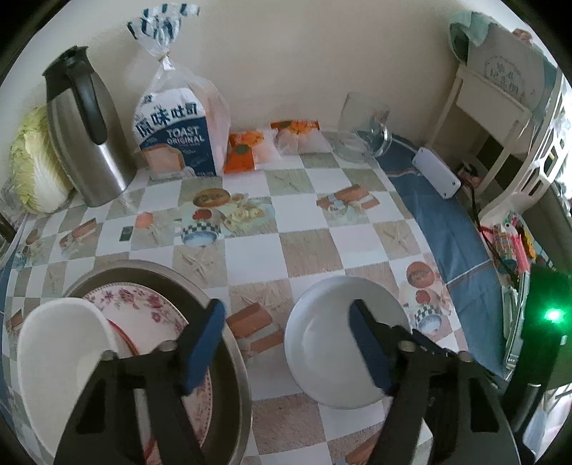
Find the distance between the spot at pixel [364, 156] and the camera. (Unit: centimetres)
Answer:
36.3 centimetres
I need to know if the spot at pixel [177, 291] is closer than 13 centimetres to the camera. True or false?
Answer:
false
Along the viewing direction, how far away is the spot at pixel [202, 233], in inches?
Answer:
10.2 inches
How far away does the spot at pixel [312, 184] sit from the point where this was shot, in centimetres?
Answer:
32.4 centimetres
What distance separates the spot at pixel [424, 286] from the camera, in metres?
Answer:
0.248 metres
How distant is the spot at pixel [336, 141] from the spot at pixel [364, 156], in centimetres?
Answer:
5.9 centimetres
